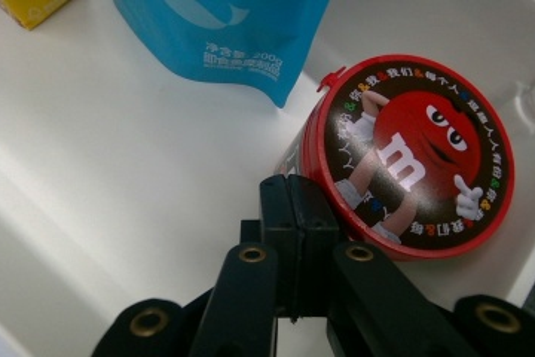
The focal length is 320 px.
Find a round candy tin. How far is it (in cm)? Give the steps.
Pixel: (400, 145)
Edge pixels: (315, 108), (506, 209)
Span in the image = √((506 - 315)² + (209 - 108)²) = 216 px
Physical span ≈ 5.7 cm
Depth = focal length · physical span / span in the image = 320 · 5.7 / 216 = 8.4 cm
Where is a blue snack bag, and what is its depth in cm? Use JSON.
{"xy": [223, 40], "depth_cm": 13.5}
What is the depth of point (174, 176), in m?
0.160
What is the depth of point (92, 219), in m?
0.150
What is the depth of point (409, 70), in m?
0.093
